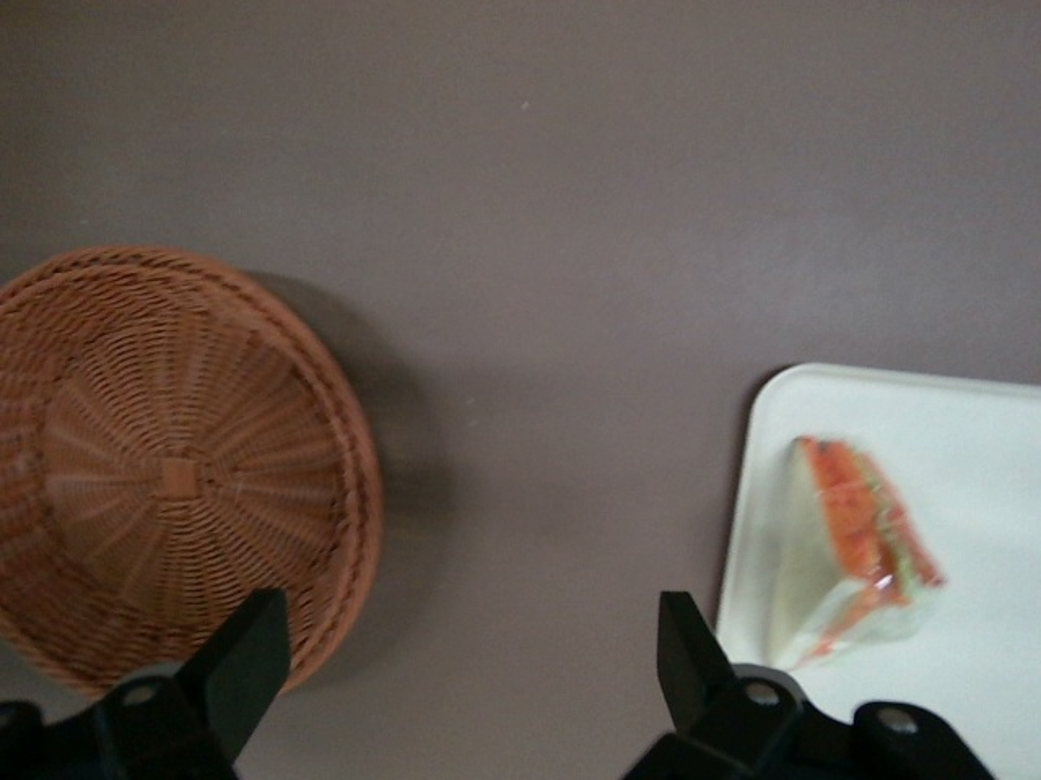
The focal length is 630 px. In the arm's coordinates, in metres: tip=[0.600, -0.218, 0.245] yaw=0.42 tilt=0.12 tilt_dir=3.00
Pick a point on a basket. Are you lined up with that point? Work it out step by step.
Basket: at (189, 467)
Going straight down, the gripper lands at: (542, 440)
Gap right in the picture ~ -0.231 m
Gap up in the picture ~ -0.016 m
Picture right, in the arm's axes = (cos(yaw), sin(yaw)) = (cos(0.42), sin(0.42)) = (0.913, 0.408)
Picture up, in the arm's axes = (-sin(yaw), cos(yaw)) = (-0.408, 0.913)
Move = gap right * picture right + gap up * picture up = -0.231 * (0.913, 0.408) + (-0.016) * (-0.408, 0.913) = (-0.204, -0.109) m
Target = tip + move = (0.600, -0.218) + (-0.204, -0.109) = (0.396, -0.327) m
Distance to move = sqrt((-0.204)**2 + (-0.109)**2) = 0.231 m
Lined up (within 0.02 m)? 0.231 >= 0.02, so no
